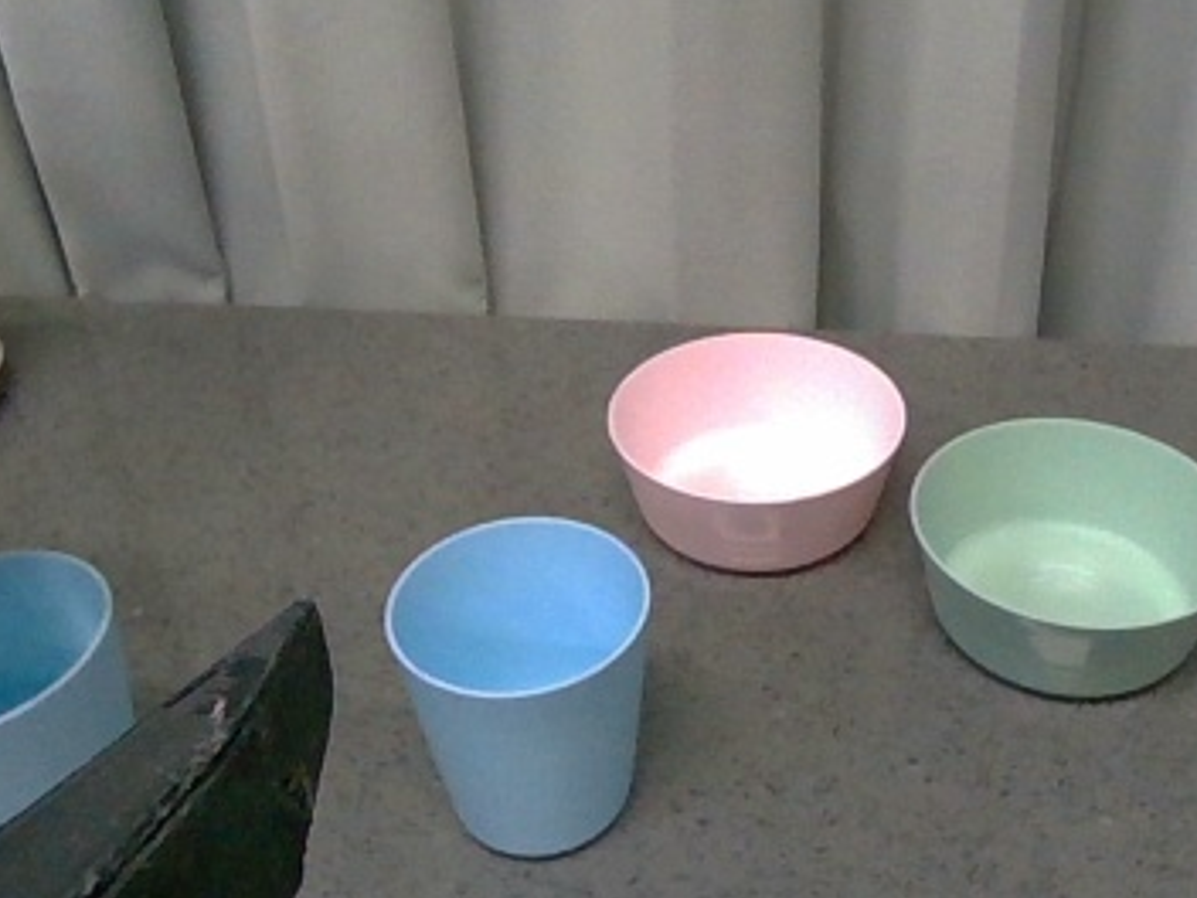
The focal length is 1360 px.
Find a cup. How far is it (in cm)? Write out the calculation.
Position in the image: (515, 624)
Opposite edges: (516, 518), (516, 855)
Span in pixels = 855 - 518 = 337 px
Real span ≈ 10.1 cm
Distance = focal length * real span / span in pixels = 1360 * 10.1 / 337 = 40.8 cm
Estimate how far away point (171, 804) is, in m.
0.076
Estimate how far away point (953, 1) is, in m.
0.616
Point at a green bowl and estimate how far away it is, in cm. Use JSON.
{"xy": [1079, 542], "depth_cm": 53.7}
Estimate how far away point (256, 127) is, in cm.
66.8
